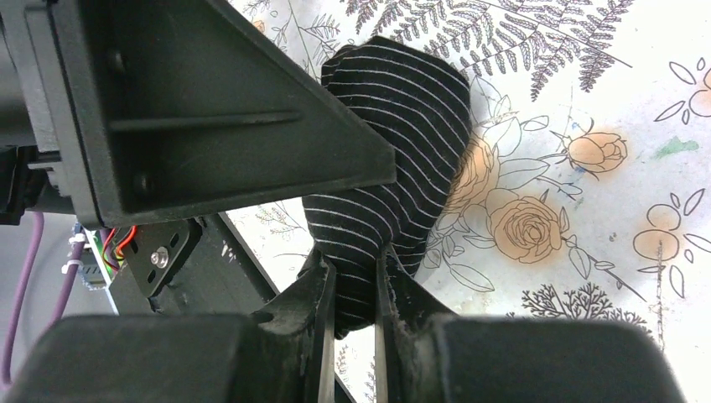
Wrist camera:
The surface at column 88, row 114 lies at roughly 79 millimeters from the camera.
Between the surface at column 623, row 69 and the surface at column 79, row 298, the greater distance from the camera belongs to the surface at column 79, row 298.
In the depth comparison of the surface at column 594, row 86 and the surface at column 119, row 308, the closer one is the surface at column 594, row 86.
